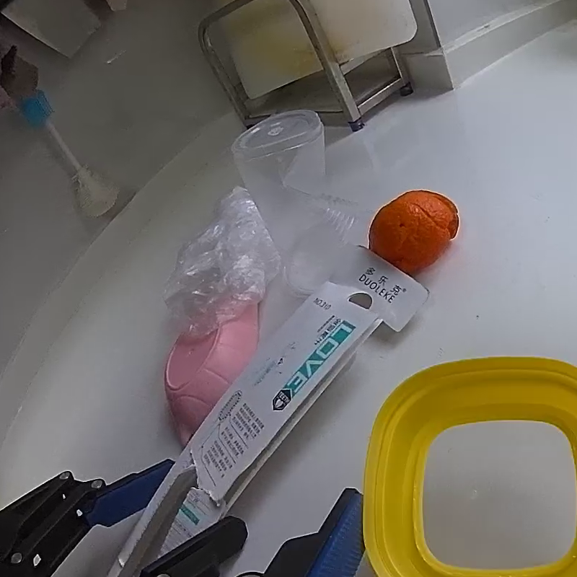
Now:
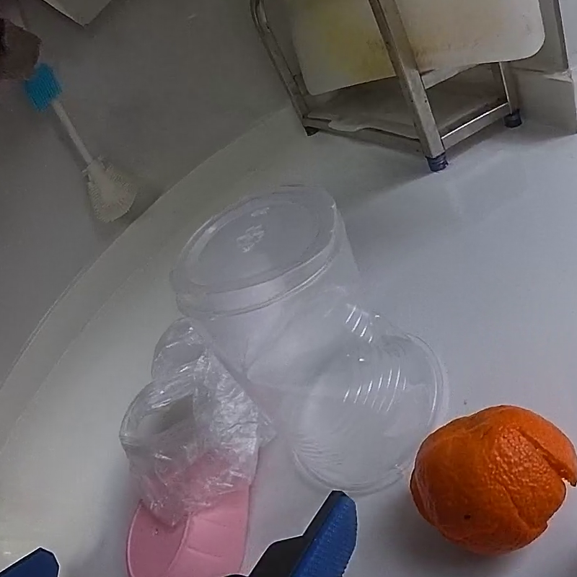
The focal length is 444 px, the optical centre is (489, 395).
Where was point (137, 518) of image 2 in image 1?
[173, 353]
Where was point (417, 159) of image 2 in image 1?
[340, 127]
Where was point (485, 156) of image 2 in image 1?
[389, 118]
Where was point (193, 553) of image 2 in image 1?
[223, 349]
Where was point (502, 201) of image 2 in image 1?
[404, 136]
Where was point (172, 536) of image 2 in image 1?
[204, 345]
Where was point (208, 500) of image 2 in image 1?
[234, 313]
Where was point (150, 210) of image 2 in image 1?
[128, 205]
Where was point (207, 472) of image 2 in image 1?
[230, 298]
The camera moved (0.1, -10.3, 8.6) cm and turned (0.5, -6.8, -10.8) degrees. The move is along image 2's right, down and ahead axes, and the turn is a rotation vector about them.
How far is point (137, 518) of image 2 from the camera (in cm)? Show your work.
Match in image 1: (173, 353)
Lens distortion: too large to triangulate
Estimated depth ≈ 13.7 cm
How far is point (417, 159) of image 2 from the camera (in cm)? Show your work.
Match in image 1: (340, 127)
Lens distortion: too large to triangulate
Estimated depth ≈ 26.9 cm
